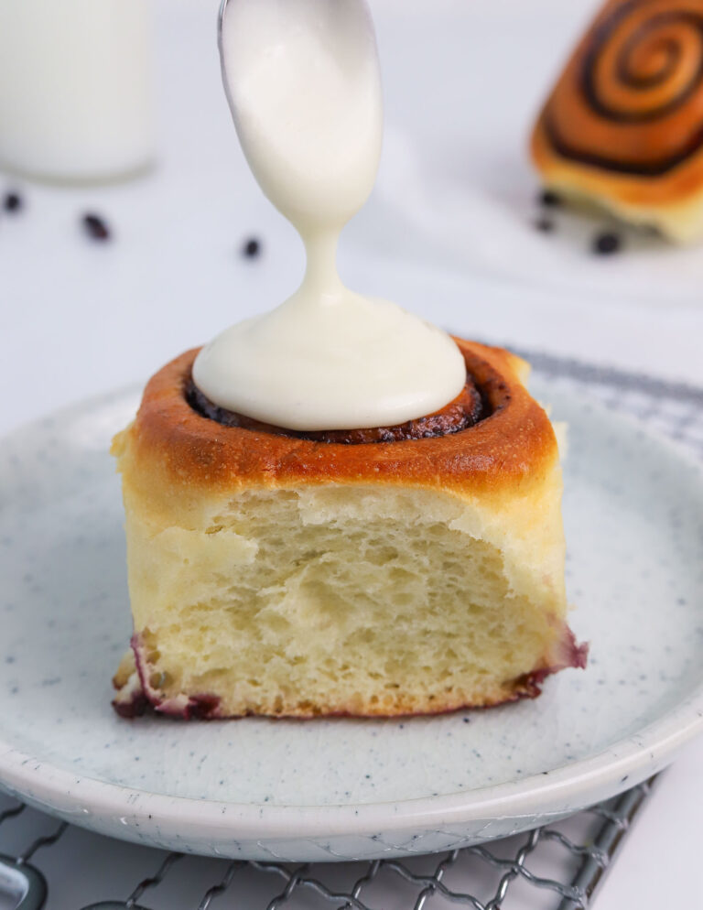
Prompt: Depth to the roll's golden brown crust at <343, 562>, please. A rough figure will do.
Response: 11 in

Prompt: Depth to point <267, 529>, please. A rough figure will do.
Response: 11 in

Prompt: Depth to point <588, 424>, please. A rough figure will do.
Response: 14 in

Prompt: Depth to point <327, 576>, please. A rough figure will do.
Response: 11 in

Prompt: Depth to point <180, 655>, please. A rough figure will do.
Response: 11 in

